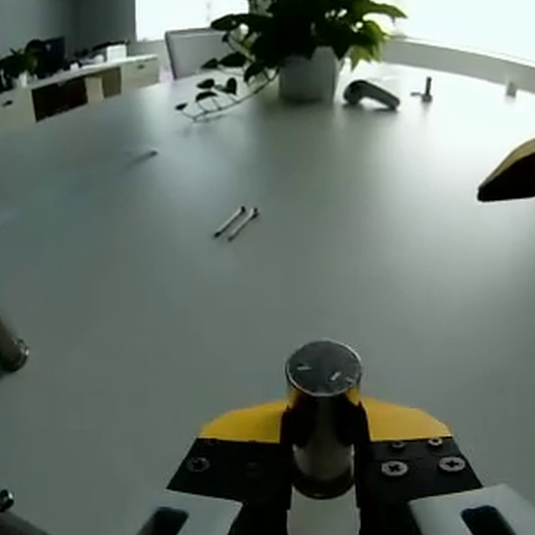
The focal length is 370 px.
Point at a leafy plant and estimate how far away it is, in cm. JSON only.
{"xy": [319, 4], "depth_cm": 65.5}
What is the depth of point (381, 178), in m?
0.43
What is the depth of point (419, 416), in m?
0.09
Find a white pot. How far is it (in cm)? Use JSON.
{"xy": [308, 81], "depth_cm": 75.5}
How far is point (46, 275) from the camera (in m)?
0.25
